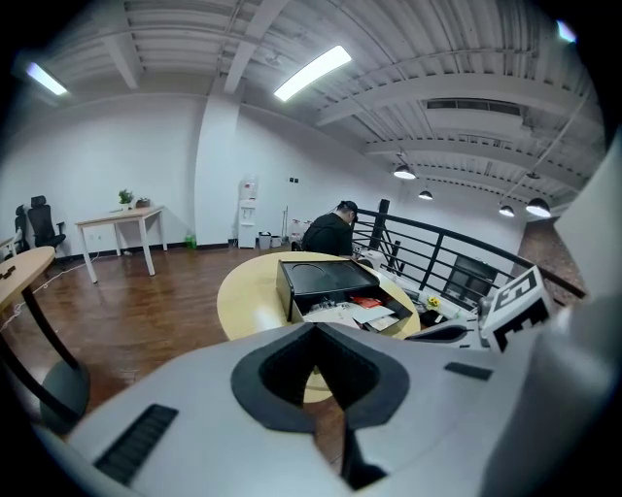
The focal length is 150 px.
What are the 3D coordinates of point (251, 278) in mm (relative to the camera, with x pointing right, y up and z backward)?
(-194, -88, -436)

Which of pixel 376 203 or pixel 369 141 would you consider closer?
pixel 369 141

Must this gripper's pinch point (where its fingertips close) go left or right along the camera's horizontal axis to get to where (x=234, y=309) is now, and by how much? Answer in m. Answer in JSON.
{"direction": "left", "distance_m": 0.187}

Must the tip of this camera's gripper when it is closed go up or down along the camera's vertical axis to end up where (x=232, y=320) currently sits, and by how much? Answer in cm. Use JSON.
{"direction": "down", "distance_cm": 9.4}

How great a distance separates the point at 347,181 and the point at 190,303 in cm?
402.6

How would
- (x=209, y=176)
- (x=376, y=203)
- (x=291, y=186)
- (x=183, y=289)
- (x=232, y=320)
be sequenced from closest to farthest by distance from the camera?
(x=232, y=320) → (x=183, y=289) → (x=209, y=176) → (x=291, y=186) → (x=376, y=203)

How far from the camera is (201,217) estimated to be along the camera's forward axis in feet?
6.594

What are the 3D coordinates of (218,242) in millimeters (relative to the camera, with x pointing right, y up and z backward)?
(-1662, 138, -2306)

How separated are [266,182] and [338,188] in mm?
1857

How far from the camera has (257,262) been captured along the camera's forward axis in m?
0.547

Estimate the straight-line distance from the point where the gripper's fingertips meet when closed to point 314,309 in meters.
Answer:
0.188

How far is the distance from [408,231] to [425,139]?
116.06 inches

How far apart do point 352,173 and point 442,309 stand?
364.6 centimetres

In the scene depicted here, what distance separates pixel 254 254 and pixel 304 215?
1.518 metres

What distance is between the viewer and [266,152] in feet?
7.767

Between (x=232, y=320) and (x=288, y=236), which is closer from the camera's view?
(x=232, y=320)

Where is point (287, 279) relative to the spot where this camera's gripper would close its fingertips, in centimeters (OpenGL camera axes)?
(-6.3, -0.8, -19.3)

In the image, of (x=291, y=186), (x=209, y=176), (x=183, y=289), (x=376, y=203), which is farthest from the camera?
(x=376, y=203)

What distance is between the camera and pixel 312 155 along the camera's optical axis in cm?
290.1

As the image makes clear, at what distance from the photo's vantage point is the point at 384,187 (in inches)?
185.05

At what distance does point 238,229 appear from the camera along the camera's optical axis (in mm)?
2367

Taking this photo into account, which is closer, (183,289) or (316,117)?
(183,289)

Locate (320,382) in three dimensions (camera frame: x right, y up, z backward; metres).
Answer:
(0.010, -0.203, -0.179)

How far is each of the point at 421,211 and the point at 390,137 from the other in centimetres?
321.8

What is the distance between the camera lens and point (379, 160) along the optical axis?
4102 mm

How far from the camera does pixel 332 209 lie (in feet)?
12.134

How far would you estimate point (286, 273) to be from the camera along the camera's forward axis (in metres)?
0.327
